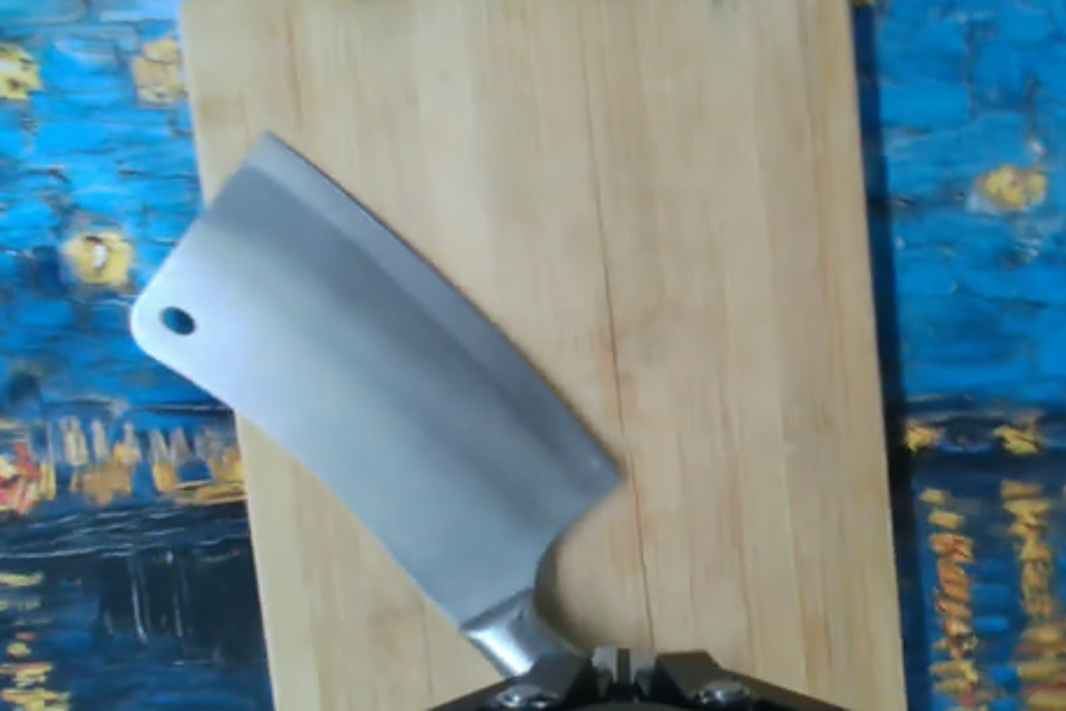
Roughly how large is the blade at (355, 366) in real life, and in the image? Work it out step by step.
Actual size ≈ 16.7 cm
Opposite edges: (194, 225), (551, 539)
Apparent size = √((551 − 194)² + (539 − 225)²) = 475 px
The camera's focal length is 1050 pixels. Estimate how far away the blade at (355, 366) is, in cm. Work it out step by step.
Distance from the camera = focal length × actual size / apparent size = 1050 × 16.7 / 475 = 36.9 cm
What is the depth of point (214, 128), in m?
0.368
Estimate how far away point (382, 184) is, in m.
0.372
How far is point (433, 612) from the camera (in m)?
0.386
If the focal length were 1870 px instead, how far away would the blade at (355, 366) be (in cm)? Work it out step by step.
Distance from the camera = focal length × actual size / apparent size = 1870 × 16.7 / 475 = 65.7 cm
